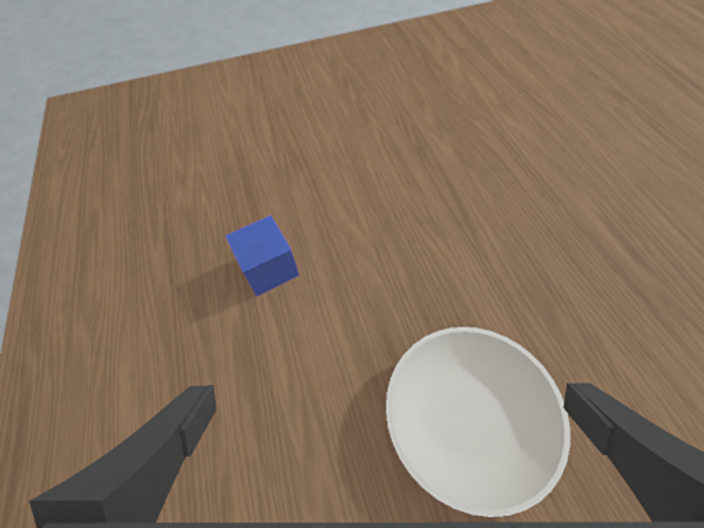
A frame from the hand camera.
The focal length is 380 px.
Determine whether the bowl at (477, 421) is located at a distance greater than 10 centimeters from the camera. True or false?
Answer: True
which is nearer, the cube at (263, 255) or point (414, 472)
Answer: point (414, 472)
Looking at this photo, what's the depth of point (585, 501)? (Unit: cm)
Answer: 21.6
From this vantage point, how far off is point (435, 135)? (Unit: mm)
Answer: 381
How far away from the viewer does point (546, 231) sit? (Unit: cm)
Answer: 31.4
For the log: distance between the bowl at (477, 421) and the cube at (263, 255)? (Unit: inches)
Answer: 7.0
